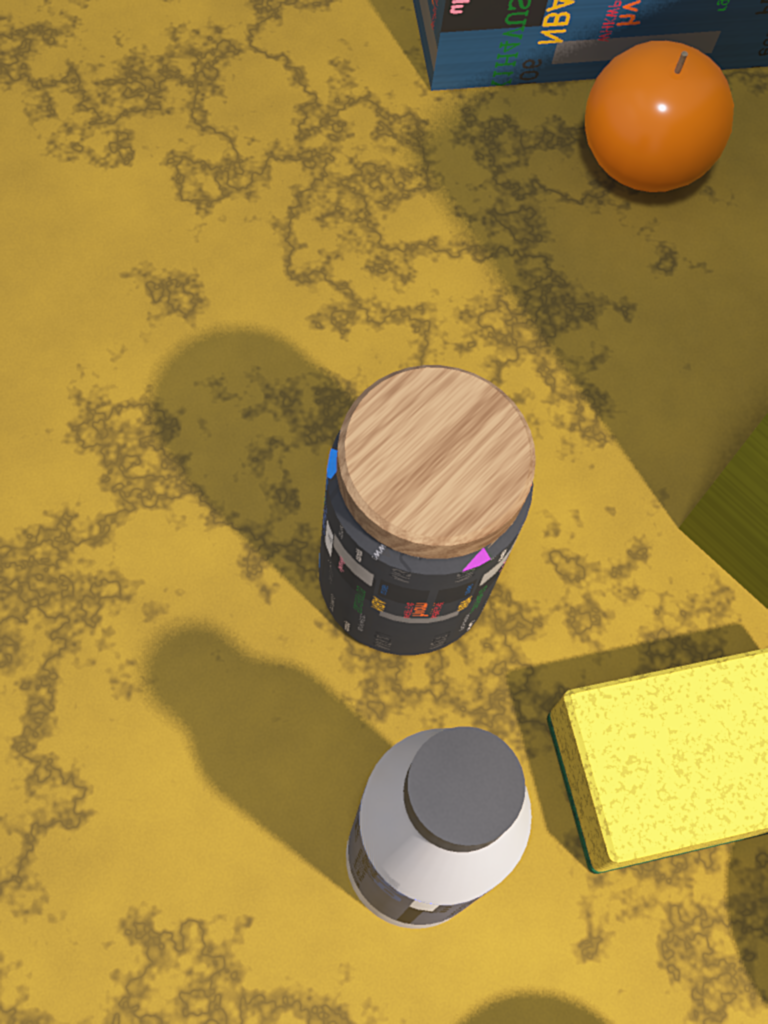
- From where this photo was taken, how far away is the bottle at (438, 825)?
- Close to 32.9 cm.
- What depth does the camera see the spot at pixel (686, 33) at?
- Somewhere near 57.3 cm.
- At what distance from the camera does the spot at pixel (408, 913) appear?
- That's 40.8 cm.
- Along the viewing direction, how far away is the spot at pixel (503, 28)?
- 55.3 cm.
- Camera-to-spot at pixel (672, 798) range?
- It's roughly 43.8 cm from the lens.
